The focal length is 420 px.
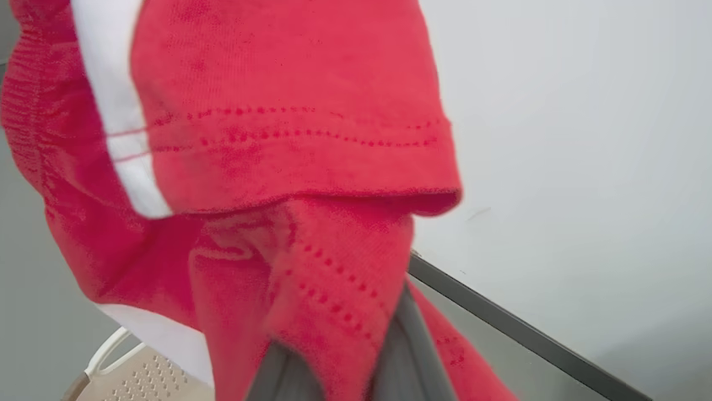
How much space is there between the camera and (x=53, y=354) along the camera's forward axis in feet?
1.50

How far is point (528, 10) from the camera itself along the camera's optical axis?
460 millimetres

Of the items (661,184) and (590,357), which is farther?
(590,357)

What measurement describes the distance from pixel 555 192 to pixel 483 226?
0.364ft

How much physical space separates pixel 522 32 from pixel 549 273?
0.31m

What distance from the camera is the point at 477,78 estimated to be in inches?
20.56

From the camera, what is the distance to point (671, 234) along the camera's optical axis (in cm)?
46.2

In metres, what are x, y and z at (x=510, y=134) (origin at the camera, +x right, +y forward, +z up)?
(0.190, 0.525, 0.081)

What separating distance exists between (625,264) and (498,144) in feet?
0.67

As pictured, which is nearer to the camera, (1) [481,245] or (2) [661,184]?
(2) [661,184]

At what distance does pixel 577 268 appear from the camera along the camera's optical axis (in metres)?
0.54

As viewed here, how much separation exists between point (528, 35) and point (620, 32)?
8.8 cm

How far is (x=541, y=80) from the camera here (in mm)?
481

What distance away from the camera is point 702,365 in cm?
49.3

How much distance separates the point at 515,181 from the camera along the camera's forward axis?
546 millimetres

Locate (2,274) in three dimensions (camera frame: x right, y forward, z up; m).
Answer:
(-0.483, 0.524, -0.101)

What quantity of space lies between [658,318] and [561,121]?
0.26m

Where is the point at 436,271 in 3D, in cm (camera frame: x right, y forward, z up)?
(13.2, 68.7, -11.6)

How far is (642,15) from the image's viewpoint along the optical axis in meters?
0.40

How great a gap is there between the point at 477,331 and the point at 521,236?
0.18 m

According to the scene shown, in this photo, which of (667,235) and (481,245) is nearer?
(667,235)
